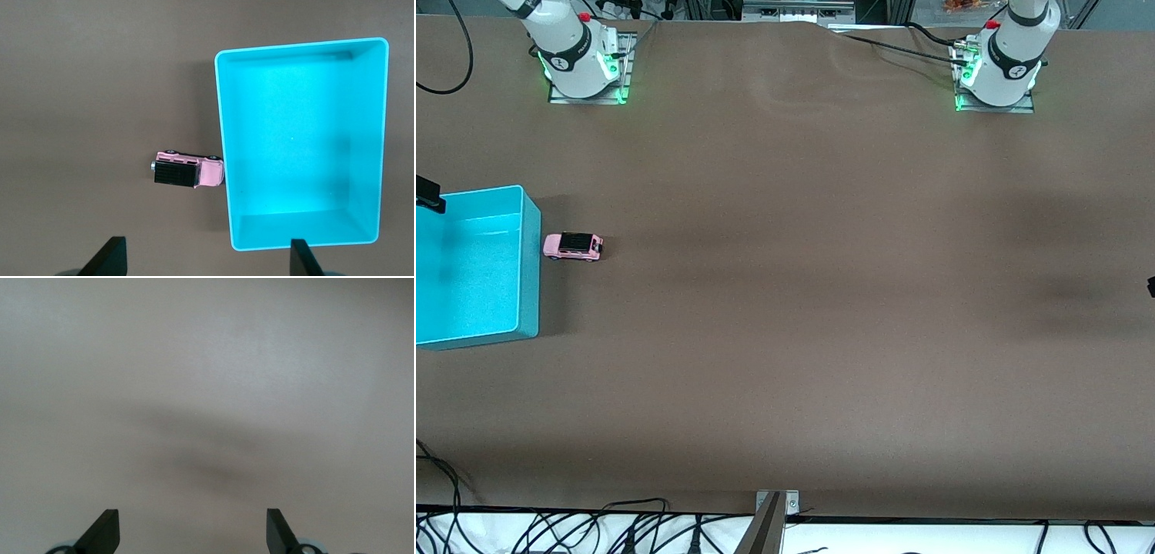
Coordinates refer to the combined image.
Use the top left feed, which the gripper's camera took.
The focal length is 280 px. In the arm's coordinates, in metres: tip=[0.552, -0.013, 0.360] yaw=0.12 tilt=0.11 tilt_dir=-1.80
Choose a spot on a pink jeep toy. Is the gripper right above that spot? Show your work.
Pink jeep toy: pixel (188, 171)
Spot straight below the gripper: (227, 139)
Offset right in the image: about -0.071 m
Offset up in the image: about -0.065 m
Image right, in the arm's axes = (cos(yaw), sin(yaw)) = (cos(0.12), sin(0.12)) = (0.993, 0.120)
Image up, in the arm's axes = (-sin(yaw), cos(yaw)) = (-0.120, 0.993)
Move = offset right * image right + offset up * image up = -0.071 * (0.993, 0.120) + (-0.065) * (-0.120, 0.993) = (-0.063, -0.073) m
New position = tip + move = (0.552, -0.013) + (-0.063, -0.073) = (0.489, -0.086) m
Length of the move = sqrt((-0.063)^2 + (-0.073)^2) = 0.096 m
Lined up (within 0.02 m)? 0.096 >= 0.02, so no
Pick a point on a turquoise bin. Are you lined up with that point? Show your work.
Turquoise bin: pixel (226, 148)
Spot straight below the gripper: (227, 139)
Offset right in the image: about -0.002 m
Offset up in the image: about -0.013 m
Image right, in the arm's axes = (cos(yaw), sin(yaw)) = (cos(0.12), sin(0.12)) = (0.993, 0.120)
Image up, in the arm's axes = (-sin(yaw), cos(yaw)) = (-0.120, 0.993)
Move = offset right * image right + offset up * image up = -0.002 * (0.993, 0.120) + (-0.013) * (-0.120, 0.993) = (0.000, -0.013) m
New position = tip + move = (0.552, -0.013) + (0.000, -0.013) = (0.552, -0.026) m
Length of the move = sqrt(0.000^2 + (-0.013)^2) = 0.013 m
Lined up (within 0.02 m)? 0.013 < 0.02, so yes
